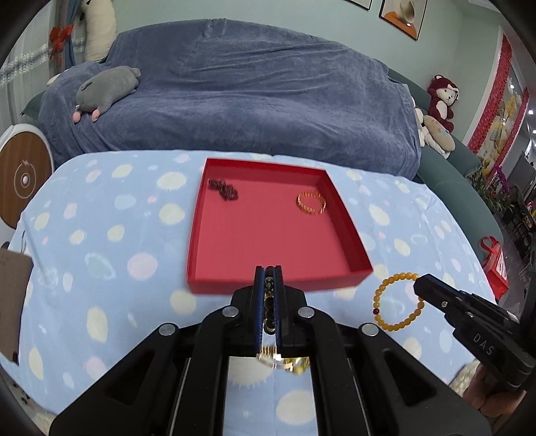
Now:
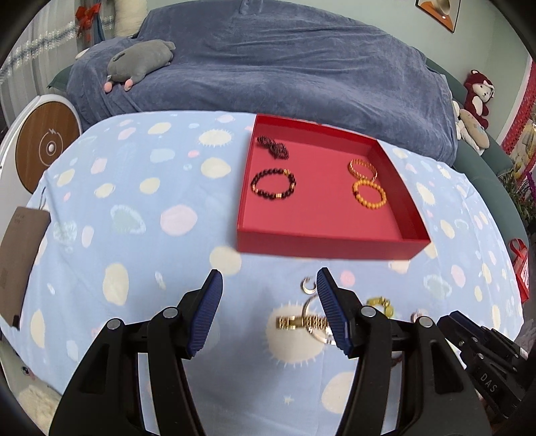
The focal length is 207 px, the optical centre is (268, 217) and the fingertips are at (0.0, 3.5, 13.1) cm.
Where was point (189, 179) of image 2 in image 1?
[149, 227]
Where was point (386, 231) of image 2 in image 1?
[332, 263]
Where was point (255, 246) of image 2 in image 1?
[207, 289]
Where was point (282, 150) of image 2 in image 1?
[232, 191]
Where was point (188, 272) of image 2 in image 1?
[154, 312]
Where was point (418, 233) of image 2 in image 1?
[363, 264]
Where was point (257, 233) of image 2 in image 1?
[207, 282]
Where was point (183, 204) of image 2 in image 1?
[145, 251]
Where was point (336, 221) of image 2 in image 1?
[281, 259]
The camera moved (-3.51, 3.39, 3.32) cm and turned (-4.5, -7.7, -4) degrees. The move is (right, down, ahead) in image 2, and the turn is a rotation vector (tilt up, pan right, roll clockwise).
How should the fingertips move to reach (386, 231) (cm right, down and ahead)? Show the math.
Same point in image 1: (332, 263)
Lens distortion: too large to triangulate
Estimated depth ≈ 26.7 cm
Right of the camera ≈ 17.3 cm
Down from the camera ≈ 2.1 cm
Offset = (right, down, depth) − fingertips = (17.3, 2.1, 26.7) − (0.0, 3.5, 13.1) = (17.3, -1.4, 13.6) cm
Between the fingers? no
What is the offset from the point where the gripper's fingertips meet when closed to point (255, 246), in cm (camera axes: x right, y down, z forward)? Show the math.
Same point in image 1: (207, 289)
Lens distortion: too large to triangulate
Estimated depth ≈ 20.7 cm
Right of the camera = (x − centre x) × depth ÷ focal length = (255 − 268) × 20.7 ÷ 207 = -1.3 cm
Down from the camera = (y − centre y) × depth ÷ focal length = (246 − 217) × 20.7 ÷ 207 = 2.9 cm
Offset = (right, down, depth) − fingertips = (-1.3, 2.9, 20.7) − (0.0, 3.5, 13.1) = (-1.3, -0.6, 7.6) cm
Between the fingers? no
